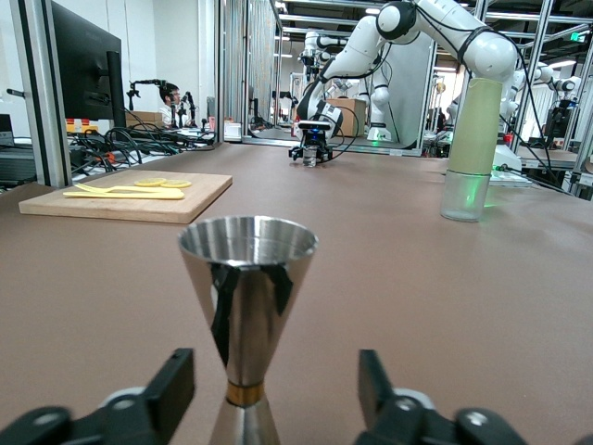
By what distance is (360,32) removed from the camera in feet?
4.14

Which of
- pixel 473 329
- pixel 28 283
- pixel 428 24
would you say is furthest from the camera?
pixel 428 24

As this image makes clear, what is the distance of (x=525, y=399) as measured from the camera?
0.22m

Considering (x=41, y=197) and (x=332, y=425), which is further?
(x=41, y=197)

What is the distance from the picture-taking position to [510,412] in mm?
210

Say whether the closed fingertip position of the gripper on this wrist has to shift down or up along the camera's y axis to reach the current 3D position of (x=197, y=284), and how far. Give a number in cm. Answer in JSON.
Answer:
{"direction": "up", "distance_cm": 4.4}

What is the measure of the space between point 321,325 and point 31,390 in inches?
7.40

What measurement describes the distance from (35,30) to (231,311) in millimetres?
664

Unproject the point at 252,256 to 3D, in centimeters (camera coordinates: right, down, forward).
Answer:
(-1.8, 1.1, 13.4)

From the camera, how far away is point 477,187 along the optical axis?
0.61 meters

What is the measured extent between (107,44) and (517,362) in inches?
59.25

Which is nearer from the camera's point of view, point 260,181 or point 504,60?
point 260,181

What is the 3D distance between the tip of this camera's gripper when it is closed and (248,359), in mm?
41

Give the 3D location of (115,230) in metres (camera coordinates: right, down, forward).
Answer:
(-0.240, 0.005, 0.466)

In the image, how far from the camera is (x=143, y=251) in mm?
404

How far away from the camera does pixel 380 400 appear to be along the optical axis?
0.12 metres

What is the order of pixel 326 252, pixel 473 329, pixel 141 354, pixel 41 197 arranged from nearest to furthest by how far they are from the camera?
1. pixel 141 354
2. pixel 473 329
3. pixel 326 252
4. pixel 41 197

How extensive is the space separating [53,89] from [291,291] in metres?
0.67

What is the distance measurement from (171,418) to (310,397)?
101mm

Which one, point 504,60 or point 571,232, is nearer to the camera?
point 571,232

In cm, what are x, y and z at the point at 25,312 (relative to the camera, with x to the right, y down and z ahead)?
(-21.1, 6.6, 27.4)

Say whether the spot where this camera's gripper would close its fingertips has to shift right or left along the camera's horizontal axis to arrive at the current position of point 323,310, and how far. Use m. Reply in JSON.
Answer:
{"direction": "right", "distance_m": 0.031}

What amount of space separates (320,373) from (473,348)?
0.407 feet

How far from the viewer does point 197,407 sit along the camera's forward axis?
7.76 inches

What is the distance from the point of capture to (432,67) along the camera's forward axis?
2257 mm

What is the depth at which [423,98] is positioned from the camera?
2.35m

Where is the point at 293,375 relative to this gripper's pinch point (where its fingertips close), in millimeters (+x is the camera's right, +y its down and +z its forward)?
(6, 32, 63)
